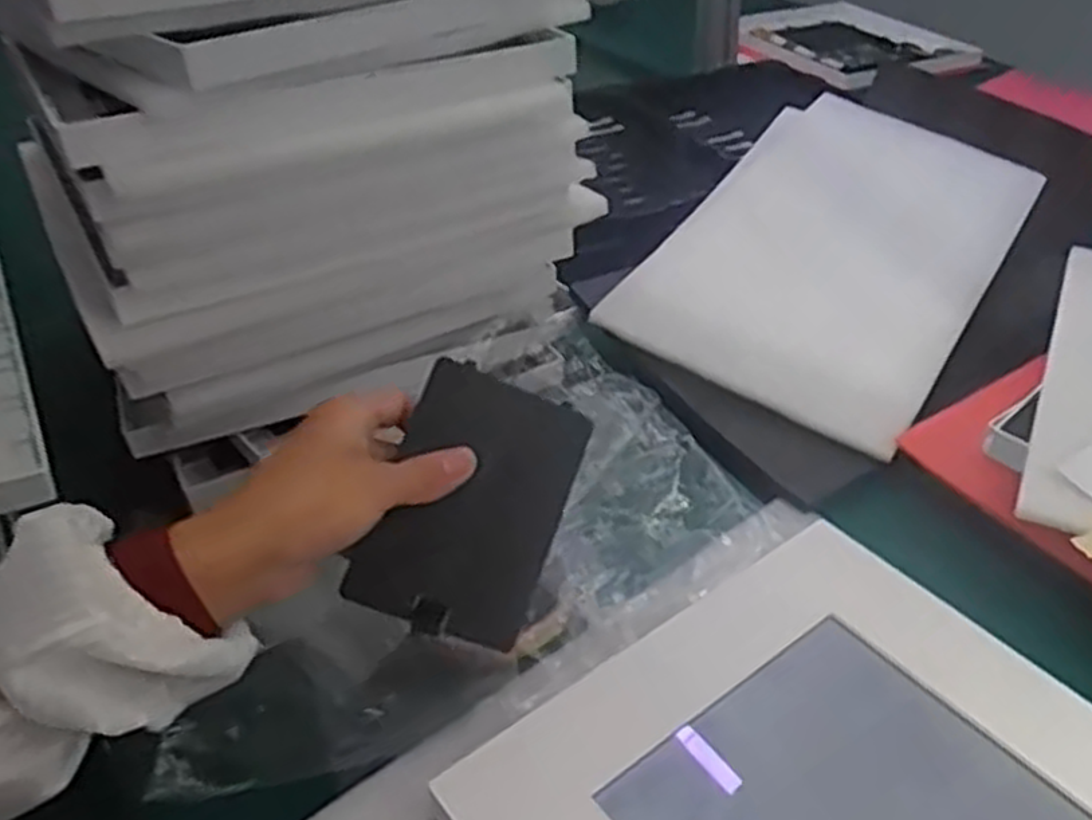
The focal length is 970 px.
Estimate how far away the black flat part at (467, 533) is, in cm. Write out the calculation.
Edge pixels: (523, 389), (417, 632)
Real size: about 12.6 cm
Size in the image = sqrt((523 - 417)^2 + (632 - 389)^2) = 265 px
Depth = focal length * real size / size in the image = 970 * 12.6 / 265 = 46.1 cm
